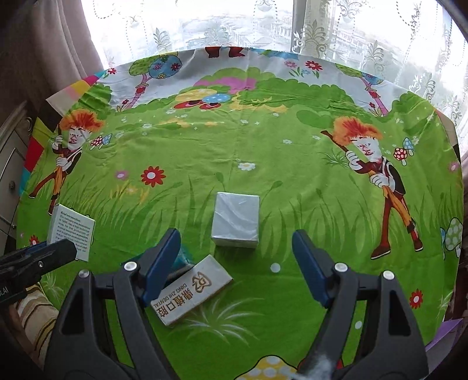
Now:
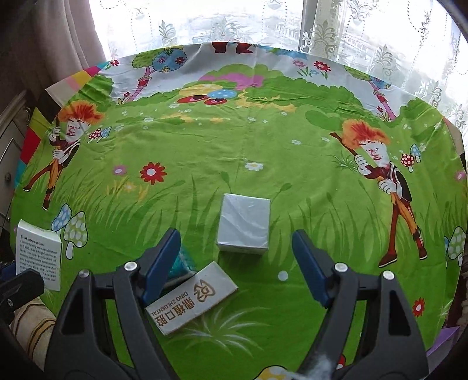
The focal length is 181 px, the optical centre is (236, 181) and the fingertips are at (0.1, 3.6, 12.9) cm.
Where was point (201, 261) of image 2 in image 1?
[198, 255]
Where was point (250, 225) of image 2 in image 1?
[242, 220]
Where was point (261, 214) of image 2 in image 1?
[251, 210]
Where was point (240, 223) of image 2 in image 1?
[233, 219]
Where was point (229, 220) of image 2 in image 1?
[222, 216]
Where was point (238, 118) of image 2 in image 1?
[231, 121]
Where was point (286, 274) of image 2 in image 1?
[278, 266]
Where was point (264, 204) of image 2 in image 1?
[254, 200]
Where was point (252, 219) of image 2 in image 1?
[244, 215]
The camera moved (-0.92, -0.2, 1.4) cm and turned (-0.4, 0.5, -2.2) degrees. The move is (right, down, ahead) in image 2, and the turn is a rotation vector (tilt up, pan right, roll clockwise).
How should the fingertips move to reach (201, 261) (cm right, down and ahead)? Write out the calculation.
In image 1: (198, 255)
Lens distortion: small
Without the rotation = (198, 255) rotated by (0.4, -0.5, 2.2) degrees = (194, 252)
Shift in y = 252 − 261 = -9 px, too small to triangulate
Depth ≈ 15.2 cm
Right of the camera ≈ -3.3 cm
Down from the camera ≈ 7.4 cm
From the fingertips = (right, down, depth) − fingertips = (-3.3, 7.4, 15.2) − (0.1, 3.6, 12.9) = (-3.4, 3.8, 2.3) cm
If I closed now, would that point be between the fingertips? no
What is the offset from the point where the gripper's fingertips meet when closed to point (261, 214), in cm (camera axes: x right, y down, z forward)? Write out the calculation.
In image 1: (251, 210)
Lens distortion: small
Without the rotation = (251, 210) rotated by (0.4, -0.5, 2.2) degrees = (248, 209)
Shift in x = 248 − 261 = -13 px
Pixels from centre = 248 − 236 = 12 px
Depth = (focal length × move right − pixels from centre × move ahead) / shift = (181 × (-0.92) − 12 × 1.4) / (-13) = (-166.52 − 16.8) / (-13) = -183.32 / (-13) = 14.1 cm
Right of the camera = (x − centre x) × depth / focal length = (261 − 236) × 14.1 / 181 = 1.9 cm
Down from the camera = (y − centre y) × depth / focal length = (214 − 181) × 14.1 / 181 = 2.6 cm
From the fingertips = (right, down, depth) − fingertips = (1.9, 2.6, 14.1) − (0.1, 3.6, 12.9) = (1.8, -1.0, 1.2) cm
If I closed now, would that point be between the fingertips? maybe
